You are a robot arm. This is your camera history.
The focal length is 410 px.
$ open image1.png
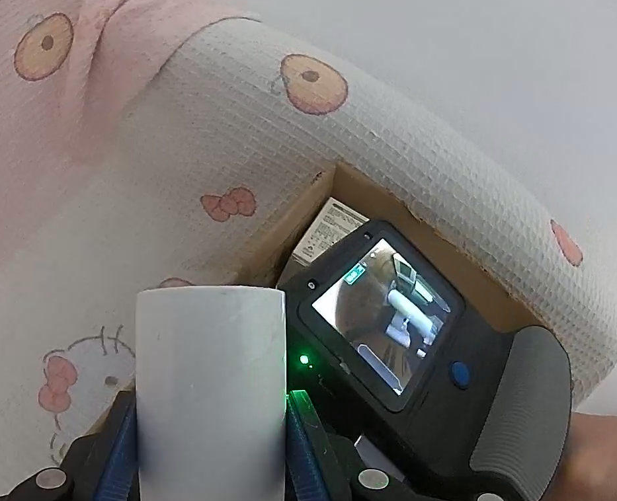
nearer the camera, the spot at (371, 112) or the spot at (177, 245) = the spot at (371, 112)
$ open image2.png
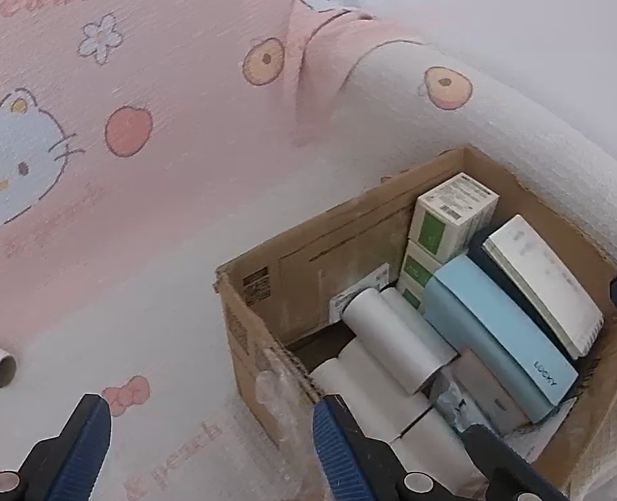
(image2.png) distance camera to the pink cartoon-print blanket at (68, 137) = 17 inches
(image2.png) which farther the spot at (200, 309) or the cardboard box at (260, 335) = the spot at (200, 309)
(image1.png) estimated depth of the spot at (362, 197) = 13 inches
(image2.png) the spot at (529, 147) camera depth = 13 inches
